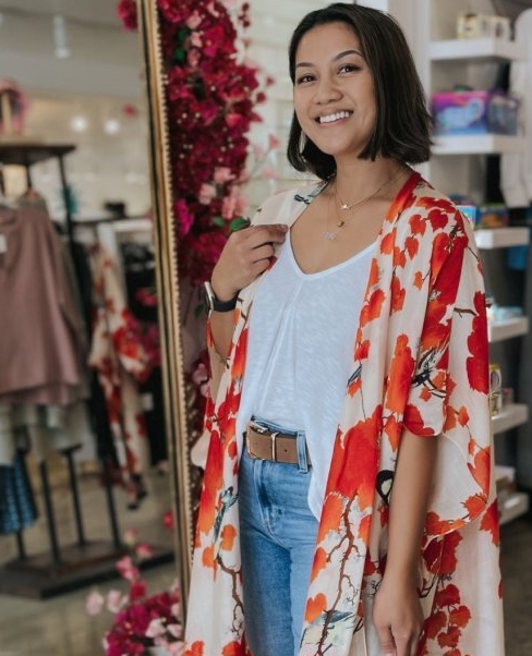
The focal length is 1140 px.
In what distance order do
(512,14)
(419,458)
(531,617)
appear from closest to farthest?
(419,458) → (531,617) → (512,14)

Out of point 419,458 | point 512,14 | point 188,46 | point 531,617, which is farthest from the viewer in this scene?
point 512,14

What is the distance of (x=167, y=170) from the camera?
288 cm

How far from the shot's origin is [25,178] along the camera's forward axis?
12.3 ft

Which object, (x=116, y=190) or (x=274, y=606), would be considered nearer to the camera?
(x=274, y=606)

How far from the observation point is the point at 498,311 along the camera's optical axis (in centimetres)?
418

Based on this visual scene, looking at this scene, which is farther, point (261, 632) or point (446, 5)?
point (446, 5)

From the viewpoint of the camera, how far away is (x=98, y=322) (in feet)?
12.6

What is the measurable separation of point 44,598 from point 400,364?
259 centimetres

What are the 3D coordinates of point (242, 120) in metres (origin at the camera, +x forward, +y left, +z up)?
(3.05, 0.06, 0.55)

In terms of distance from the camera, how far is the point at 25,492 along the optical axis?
391 cm

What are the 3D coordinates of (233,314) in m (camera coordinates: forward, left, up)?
(1.93, 0.05, 0.02)

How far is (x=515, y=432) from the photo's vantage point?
15.3 feet

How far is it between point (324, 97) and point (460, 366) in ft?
1.44

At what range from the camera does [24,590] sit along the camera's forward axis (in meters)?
3.86

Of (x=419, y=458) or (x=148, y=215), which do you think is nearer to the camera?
(x=419, y=458)

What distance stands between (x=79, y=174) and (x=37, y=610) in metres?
1.43

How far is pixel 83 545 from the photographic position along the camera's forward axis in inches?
162

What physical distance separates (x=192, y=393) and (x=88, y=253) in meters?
1.05

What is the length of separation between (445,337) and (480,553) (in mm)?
363

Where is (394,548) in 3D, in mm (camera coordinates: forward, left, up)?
(1607, -183, -316)

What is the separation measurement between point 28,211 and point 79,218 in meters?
0.17

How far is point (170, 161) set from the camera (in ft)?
9.56
